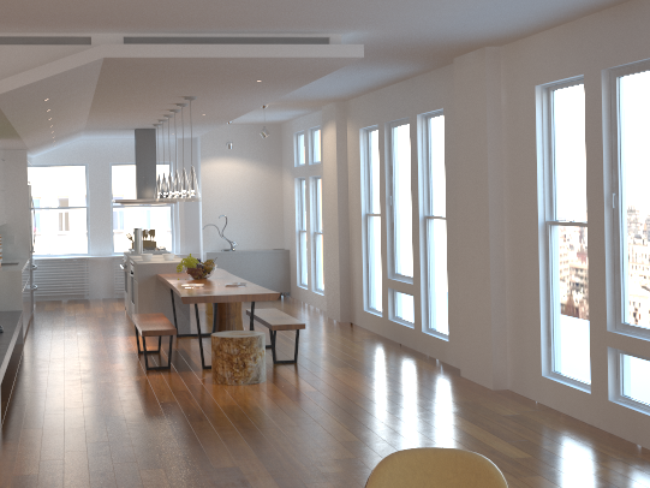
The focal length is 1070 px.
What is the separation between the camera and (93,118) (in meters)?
12.2

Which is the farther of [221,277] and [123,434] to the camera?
[221,277]

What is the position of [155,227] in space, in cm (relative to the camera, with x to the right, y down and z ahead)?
(-274, -26, 1708)

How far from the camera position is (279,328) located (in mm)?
9827

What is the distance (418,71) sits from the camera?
10027mm

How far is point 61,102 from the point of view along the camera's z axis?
9.09 meters

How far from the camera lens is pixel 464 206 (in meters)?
9.01

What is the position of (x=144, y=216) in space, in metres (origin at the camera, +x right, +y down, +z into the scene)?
(-2.91, -0.44, 17.03)

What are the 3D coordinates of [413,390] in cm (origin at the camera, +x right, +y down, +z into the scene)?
(70, 116, 861)

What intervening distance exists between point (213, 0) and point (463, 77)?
11.1 feet

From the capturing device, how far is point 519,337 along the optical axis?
834cm

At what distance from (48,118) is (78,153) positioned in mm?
6563

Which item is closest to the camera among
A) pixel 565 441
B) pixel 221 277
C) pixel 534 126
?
pixel 565 441

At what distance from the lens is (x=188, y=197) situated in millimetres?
9954

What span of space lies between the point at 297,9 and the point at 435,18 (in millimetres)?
1043

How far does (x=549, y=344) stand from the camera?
7.98 m

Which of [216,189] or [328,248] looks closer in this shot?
[328,248]

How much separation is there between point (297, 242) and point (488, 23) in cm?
906

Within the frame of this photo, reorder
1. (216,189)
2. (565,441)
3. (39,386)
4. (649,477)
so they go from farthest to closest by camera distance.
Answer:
(216,189), (39,386), (565,441), (649,477)

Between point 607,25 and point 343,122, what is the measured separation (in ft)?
21.0

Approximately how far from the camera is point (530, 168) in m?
8.03

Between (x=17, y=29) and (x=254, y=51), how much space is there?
159cm

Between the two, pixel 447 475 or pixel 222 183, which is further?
pixel 222 183
